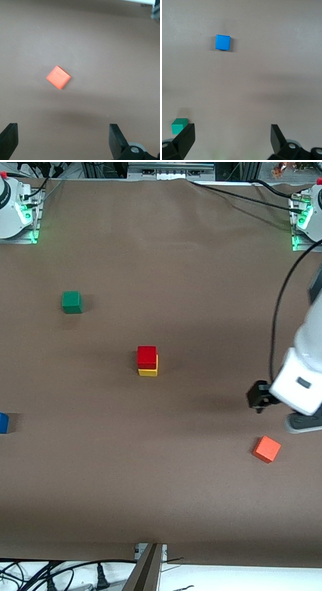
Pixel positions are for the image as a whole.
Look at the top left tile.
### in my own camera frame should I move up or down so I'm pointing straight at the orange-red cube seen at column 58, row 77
up

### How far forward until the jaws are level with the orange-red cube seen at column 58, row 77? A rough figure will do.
28 centimetres

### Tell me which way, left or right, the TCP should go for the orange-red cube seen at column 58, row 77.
left

